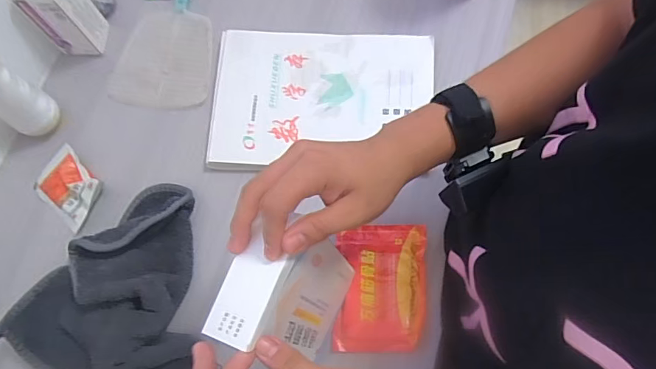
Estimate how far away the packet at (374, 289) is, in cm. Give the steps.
Edge pixels: (380, 225), (380, 353)
Physical span ~ 13.7 cm
Apparent span = 353 - 225 = 128 px
Focal length ~ 420 px
Depth = focal length * physical span / apparent span = 420 * 13.7 / 128 = 45.0 cm
